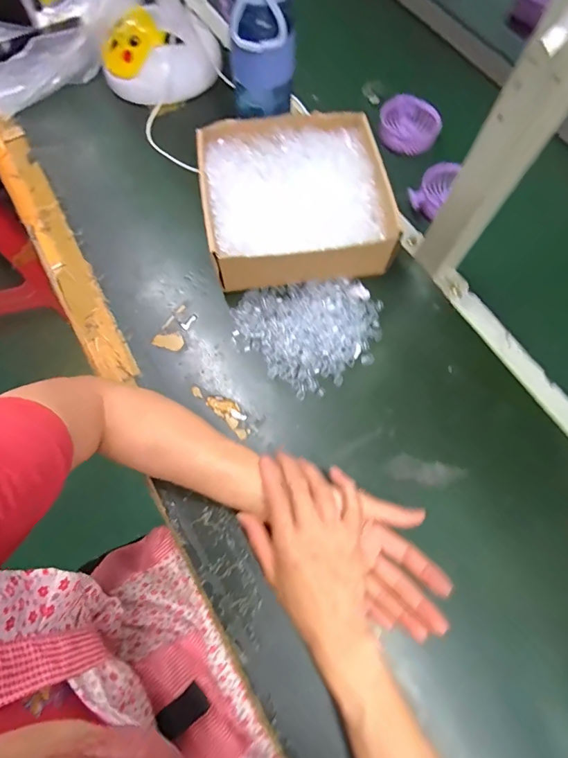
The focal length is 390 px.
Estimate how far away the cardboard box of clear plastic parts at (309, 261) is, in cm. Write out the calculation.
Endpoints: (201, 204), (397, 205)
Actual span ~ 24.2 cm
Span in pixels = sqrt((397 - 201)**2 + (205 - 204)**2) = 196 px
Depth = focal length * actual span / span in pixels = 390 * 24.2 / 196 = 48.2 cm
